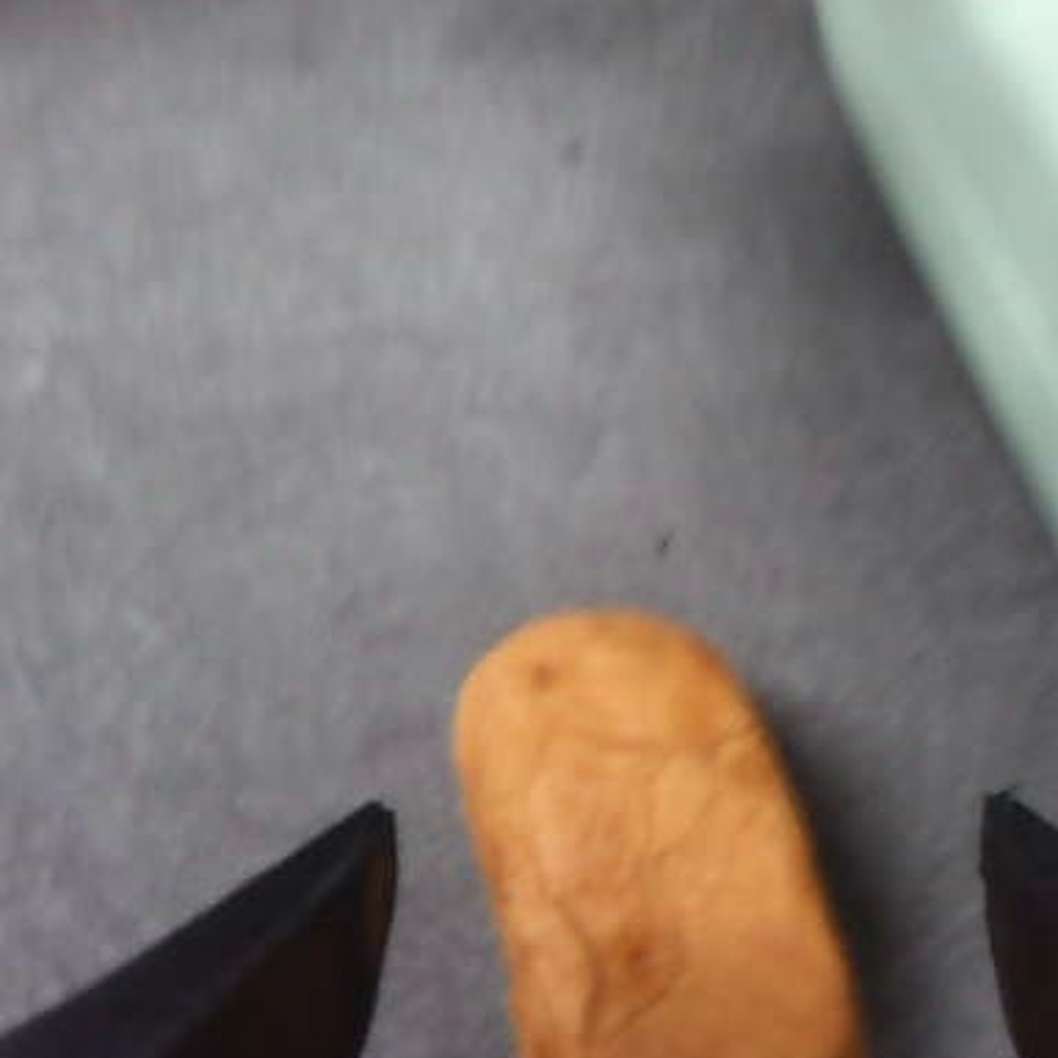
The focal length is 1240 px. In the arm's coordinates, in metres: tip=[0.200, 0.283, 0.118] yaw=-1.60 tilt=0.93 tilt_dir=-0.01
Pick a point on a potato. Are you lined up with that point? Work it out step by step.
Potato: pixel (683, 1004)
Going straight down, the gripper lands at: (696, 968)
Error right in the image ~ -0.002 m
Error up in the image ~ -0.005 m
Image right, in the arm's axes = (cos(yaw), sin(yaw)) = (cos(-1.60), sin(-1.60)) = (-0.029, -1.000)
Image up, in the arm's axes = (-sin(yaw), cos(yaw)) = (1.000, -0.029)
Move = error right * image right + error up * image up = -0.002 * (-0.029, -1.000) + (-0.005) * (1.000, -0.029) = (-0.005, 0.002) m
Target = tip + move = (0.200, 0.283) + (-0.005, 0.002) = (0.195, 0.285) m
Distance to move = sqrt((-0.005)**2 + 0.002**2) = 0.005 m
Lined up (within 0.02 m)? 0.005 < 0.02, so yes
